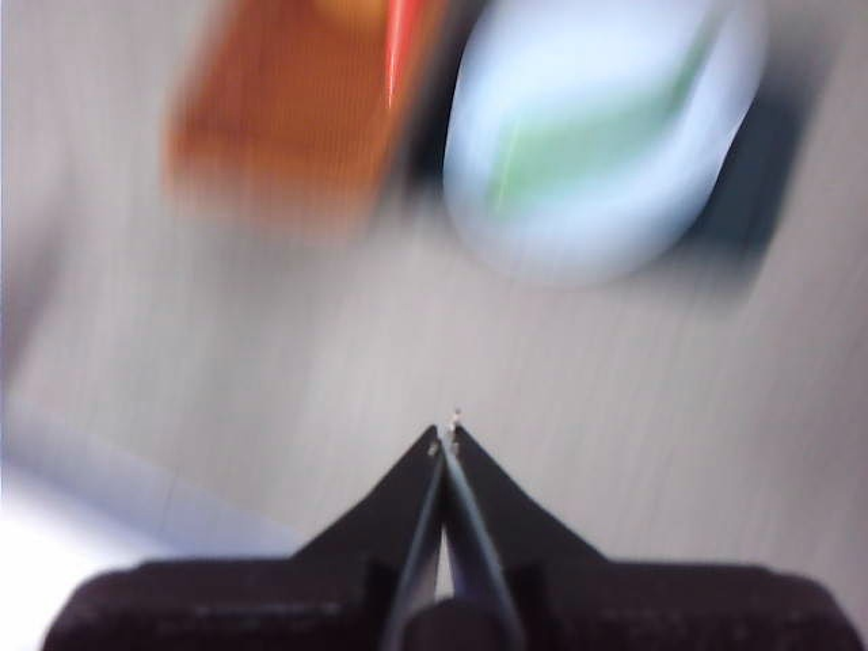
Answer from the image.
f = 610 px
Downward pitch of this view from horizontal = 65°
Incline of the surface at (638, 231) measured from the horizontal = 24°
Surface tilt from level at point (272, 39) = 77°
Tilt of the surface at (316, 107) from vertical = 88°
